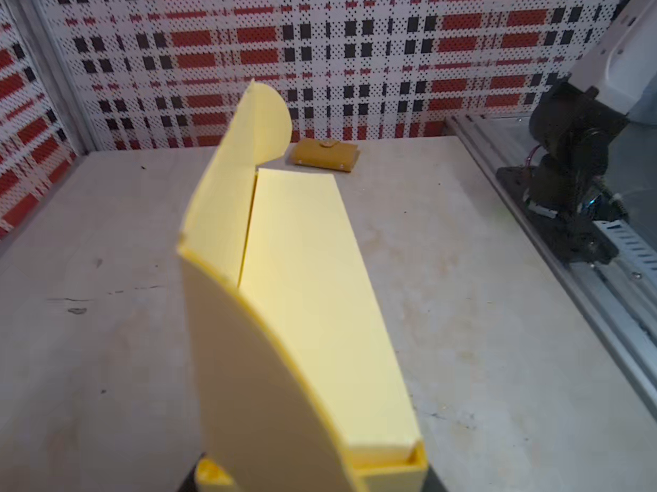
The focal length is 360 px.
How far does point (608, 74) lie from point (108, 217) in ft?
2.098

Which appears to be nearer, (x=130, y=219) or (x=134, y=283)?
(x=134, y=283)

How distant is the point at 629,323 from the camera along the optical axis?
387 millimetres

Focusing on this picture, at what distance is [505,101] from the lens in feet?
2.500

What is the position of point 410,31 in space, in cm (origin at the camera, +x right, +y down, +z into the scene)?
(14.4, -35.8, 66.3)

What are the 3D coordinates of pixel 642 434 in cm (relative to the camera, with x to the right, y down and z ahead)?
(25.8, 14.6, 30.6)

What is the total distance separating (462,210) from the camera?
531mm

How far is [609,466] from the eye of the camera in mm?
288

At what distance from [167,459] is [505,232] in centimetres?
46.1

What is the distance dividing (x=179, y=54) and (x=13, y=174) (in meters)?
0.331

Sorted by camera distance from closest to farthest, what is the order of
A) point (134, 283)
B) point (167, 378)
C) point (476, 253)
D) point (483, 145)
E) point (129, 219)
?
point (167, 378), point (134, 283), point (476, 253), point (129, 219), point (483, 145)

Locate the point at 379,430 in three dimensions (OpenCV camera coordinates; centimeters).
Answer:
(0.9, 3.2, 6.6)

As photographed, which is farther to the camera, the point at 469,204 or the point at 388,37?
the point at 388,37

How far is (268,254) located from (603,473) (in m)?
0.332

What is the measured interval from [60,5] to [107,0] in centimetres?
7.8

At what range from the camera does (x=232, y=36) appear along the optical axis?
0.636 m

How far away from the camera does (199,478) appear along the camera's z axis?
0.059 metres

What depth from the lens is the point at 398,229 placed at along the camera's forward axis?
0.501 meters

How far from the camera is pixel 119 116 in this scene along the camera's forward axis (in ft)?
2.281

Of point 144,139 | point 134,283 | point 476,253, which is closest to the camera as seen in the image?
point 134,283

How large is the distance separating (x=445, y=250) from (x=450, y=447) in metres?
0.234

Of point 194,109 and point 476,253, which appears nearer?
point 476,253

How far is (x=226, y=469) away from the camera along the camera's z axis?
0.193ft
